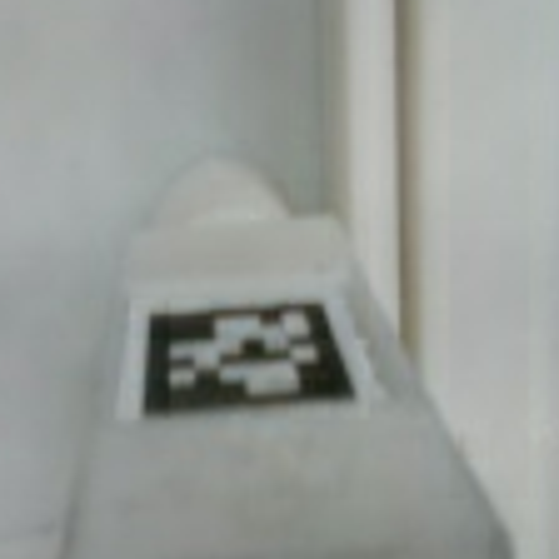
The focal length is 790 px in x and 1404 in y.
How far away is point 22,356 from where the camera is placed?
0.467 feet

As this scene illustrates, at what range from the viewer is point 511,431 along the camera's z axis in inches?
4.75

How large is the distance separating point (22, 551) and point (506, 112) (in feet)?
0.31

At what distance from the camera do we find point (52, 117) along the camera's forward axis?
13.7 cm

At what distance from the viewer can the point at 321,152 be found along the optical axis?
141mm

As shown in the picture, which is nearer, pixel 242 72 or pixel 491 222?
pixel 491 222

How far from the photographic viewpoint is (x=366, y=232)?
0.383ft

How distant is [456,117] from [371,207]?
13 mm

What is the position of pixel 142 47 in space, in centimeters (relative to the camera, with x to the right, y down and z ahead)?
(-2.4, -2.3, 13.7)

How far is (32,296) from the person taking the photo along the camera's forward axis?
0.463 ft

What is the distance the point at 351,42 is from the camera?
4.45 inches

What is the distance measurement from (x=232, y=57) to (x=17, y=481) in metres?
0.06

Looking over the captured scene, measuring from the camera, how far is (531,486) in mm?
122

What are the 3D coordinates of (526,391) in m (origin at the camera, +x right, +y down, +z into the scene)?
(0.036, 0.009, 0.120)

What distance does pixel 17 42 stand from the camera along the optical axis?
0.14 metres

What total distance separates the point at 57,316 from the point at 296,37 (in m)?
0.05

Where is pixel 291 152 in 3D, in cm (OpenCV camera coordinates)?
(0.2, -1.3, 14.0)

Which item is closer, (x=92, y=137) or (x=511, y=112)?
(x=511, y=112)

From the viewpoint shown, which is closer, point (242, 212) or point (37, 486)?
point (242, 212)
